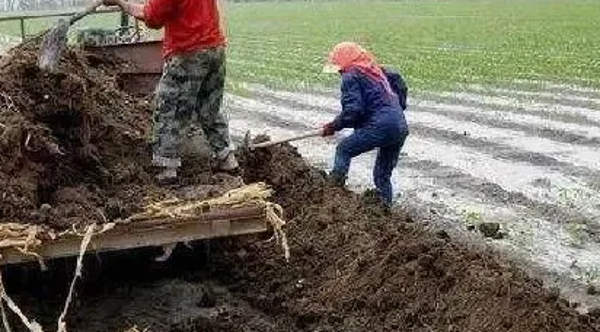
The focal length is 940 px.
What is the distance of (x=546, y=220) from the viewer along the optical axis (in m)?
8.07

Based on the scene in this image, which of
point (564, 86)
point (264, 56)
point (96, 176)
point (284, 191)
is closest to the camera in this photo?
point (96, 176)

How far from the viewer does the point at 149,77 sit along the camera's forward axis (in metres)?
8.01

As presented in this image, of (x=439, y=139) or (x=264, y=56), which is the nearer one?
(x=439, y=139)

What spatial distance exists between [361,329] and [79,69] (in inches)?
114

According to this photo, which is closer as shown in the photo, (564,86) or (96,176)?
(96,176)

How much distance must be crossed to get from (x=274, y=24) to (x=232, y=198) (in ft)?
143

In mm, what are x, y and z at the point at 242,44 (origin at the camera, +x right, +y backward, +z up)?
(-2042, -33333, 4318)

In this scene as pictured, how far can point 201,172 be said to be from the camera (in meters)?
6.53

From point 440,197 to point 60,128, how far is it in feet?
13.6

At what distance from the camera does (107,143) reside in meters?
6.34

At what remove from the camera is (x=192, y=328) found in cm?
554

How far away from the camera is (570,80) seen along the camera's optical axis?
18.2 meters

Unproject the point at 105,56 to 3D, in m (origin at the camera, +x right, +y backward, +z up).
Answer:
(-1.63, -7.81, 0.92)

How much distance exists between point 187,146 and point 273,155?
151 centimetres

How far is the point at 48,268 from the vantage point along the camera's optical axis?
18.6 feet

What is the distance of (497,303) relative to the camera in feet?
15.7

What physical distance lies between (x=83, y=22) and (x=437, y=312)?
27130mm

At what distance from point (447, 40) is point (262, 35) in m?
9.79

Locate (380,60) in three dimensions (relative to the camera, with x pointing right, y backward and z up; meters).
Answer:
(2.08, -24.31, 2.72)

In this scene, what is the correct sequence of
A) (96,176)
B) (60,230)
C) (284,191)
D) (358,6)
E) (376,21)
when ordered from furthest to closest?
(358,6) → (376,21) → (284,191) → (96,176) → (60,230)

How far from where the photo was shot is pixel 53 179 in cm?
573

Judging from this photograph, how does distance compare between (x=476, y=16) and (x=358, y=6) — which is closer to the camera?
(x=476, y=16)
